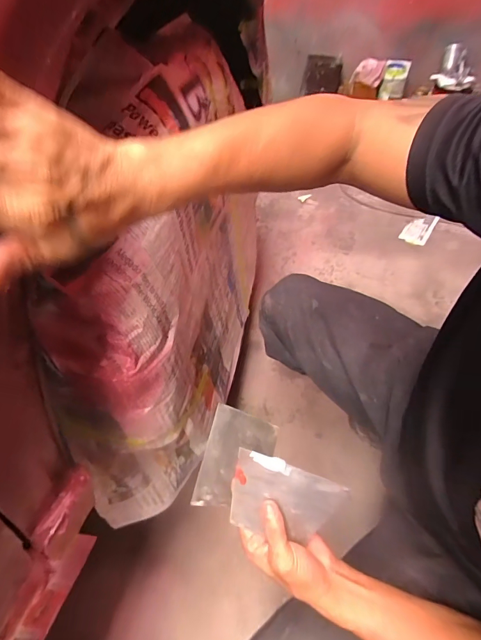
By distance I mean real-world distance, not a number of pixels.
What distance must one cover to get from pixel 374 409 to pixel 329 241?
0.80m

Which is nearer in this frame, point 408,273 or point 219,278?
point 219,278

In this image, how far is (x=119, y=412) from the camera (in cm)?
45.4

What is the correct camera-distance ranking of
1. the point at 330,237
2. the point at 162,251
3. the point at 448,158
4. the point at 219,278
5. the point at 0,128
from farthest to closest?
the point at 330,237
the point at 219,278
the point at 162,251
the point at 448,158
the point at 0,128

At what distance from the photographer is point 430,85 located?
5.236 feet

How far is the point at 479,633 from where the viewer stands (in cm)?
37.3

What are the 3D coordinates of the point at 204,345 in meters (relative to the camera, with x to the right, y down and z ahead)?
(-0.063, 0.045, 0.629)

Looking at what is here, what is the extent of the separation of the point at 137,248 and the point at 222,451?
261 millimetres

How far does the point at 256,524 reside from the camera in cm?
42.9

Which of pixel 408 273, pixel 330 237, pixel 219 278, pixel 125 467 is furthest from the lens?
pixel 330 237

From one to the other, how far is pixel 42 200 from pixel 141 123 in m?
0.23

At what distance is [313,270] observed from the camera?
1195 mm

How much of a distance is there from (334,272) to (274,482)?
86.0 centimetres

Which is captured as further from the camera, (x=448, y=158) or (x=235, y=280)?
(x=235, y=280)

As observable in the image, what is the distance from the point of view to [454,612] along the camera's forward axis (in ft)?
1.29

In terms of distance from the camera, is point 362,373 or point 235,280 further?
point 235,280

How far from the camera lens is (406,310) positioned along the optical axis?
3.581 feet

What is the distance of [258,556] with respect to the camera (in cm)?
42.3

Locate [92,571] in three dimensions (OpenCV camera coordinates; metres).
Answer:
(-0.279, 0.475, 0.684)

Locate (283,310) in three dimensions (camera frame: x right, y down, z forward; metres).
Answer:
(0.077, -0.017, 0.655)

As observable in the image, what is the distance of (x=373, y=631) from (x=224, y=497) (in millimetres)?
206

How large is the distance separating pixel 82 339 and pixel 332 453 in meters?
0.65

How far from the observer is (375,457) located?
832 mm
